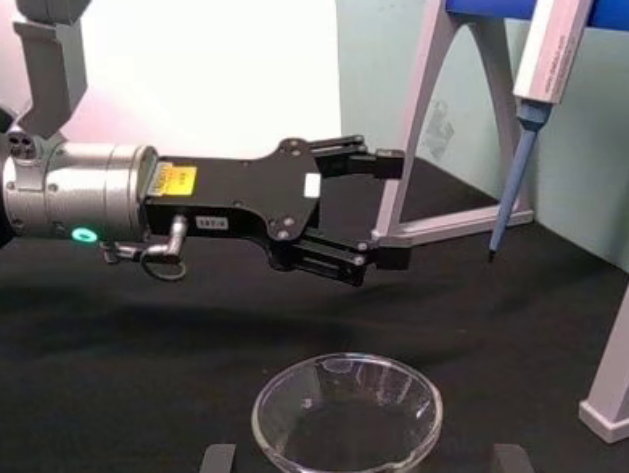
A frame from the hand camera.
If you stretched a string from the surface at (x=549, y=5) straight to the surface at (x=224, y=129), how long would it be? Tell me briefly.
Straight line: 753 mm.

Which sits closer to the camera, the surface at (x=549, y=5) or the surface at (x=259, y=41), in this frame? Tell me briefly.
the surface at (x=549, y=5)

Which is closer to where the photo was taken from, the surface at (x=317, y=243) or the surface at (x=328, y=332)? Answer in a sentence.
The surface at (x=317, y=243) is in front.

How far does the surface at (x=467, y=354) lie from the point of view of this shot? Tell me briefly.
418 mm from the camera.

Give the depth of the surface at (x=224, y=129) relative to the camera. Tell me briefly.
Depth: 1056 mm.

